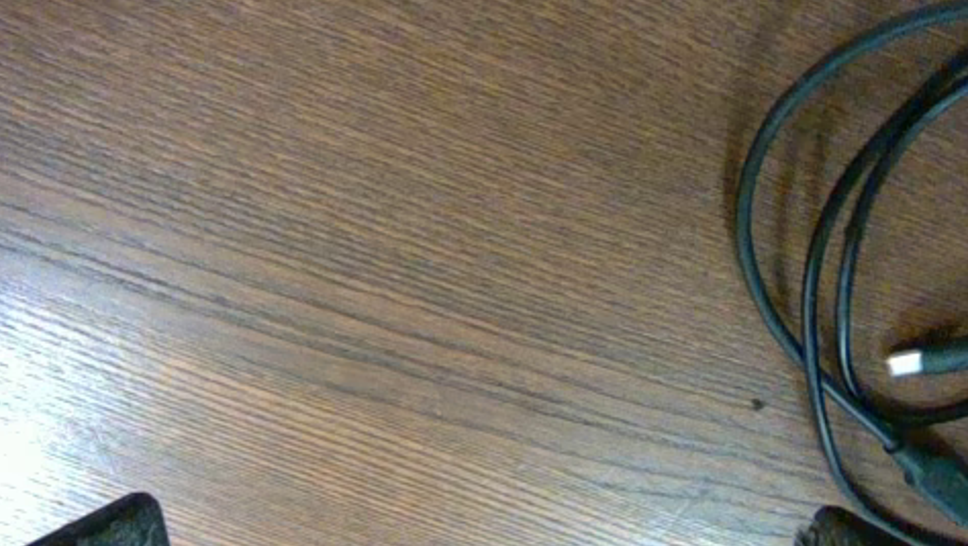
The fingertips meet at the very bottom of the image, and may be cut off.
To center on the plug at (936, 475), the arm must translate right.
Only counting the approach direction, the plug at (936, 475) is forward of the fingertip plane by 0.074 m.
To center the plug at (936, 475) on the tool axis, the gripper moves 0.123 m to the right and 0.052 m down.
